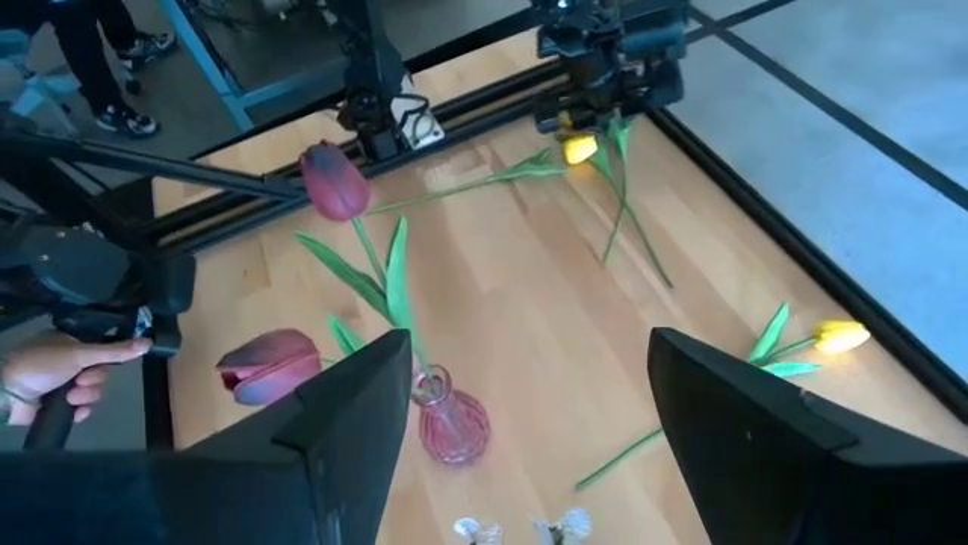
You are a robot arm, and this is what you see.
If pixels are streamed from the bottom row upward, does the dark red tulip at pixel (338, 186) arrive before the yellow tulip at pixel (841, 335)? No
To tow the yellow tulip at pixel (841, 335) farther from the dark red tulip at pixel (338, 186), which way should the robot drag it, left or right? Right
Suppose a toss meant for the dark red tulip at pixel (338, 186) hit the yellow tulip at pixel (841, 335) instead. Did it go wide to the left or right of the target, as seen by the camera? Right
